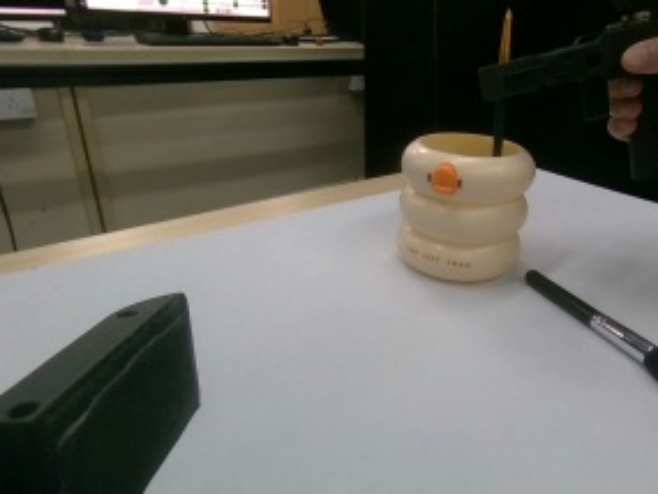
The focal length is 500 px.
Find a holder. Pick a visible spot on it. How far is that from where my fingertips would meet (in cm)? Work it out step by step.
Where the fingertips would meet: at (428, 311), depth ≈ 11.4 cm
Holder: at (467, 208), depth ≈ 36.2 cm
Ahead = object depth - fingertip depth = 36.2 - 11.4 = 24.8 cm
Right of the fingertips ≈ 4.9 cm
Down from the fingertips ≈ -5.7 cm
Distance = sqrt(ahead^2 + right^2 + down^2) = sqrt(24.8^2 + 4.9^2 + (-5.7)^2) = 25.9 cm
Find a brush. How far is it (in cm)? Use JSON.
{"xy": [599, 324], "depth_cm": 33.6}
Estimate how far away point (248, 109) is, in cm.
158.7
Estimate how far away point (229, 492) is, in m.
0.21
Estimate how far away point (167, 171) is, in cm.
149.1
